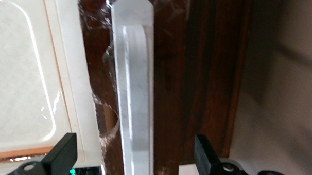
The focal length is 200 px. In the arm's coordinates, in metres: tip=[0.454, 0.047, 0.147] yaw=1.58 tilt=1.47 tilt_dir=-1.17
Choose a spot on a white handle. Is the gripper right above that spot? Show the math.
White handle: pixel (132, 91)
Where the gripper would land: (310, 108)
Offset right in the picture ≈ 0.008 m (measured parallel to the ground, though from here the point appears left of the landing spot)
Offset up in the picture ≈ 0.045 m
Picture right, in the arm's axes = (cos(yaw), sin(yaw)) = (cos(1.58), sin(1.58)) = (-0.009, 1.000)
Picture up, in the arm's axes = (-sin(yaw), cos(yaw)) = (-1.000, -0.009)
Move = offset right × picture right + offset up × picture up = 0.008 × (-0.009, 1.000) + 0.045 × (-1.000, -0.009) = (-0.045, 0.008) m
Target = tip + move = (0.454, 0.047) + (-0.045, 0.008) = (0.409, 0.055) m
Length of the move = √((-0.045)² + 0.008²) = 0.046 m
Lined up (within 0.02 m)? 0.046 ≥ 0.02, so no
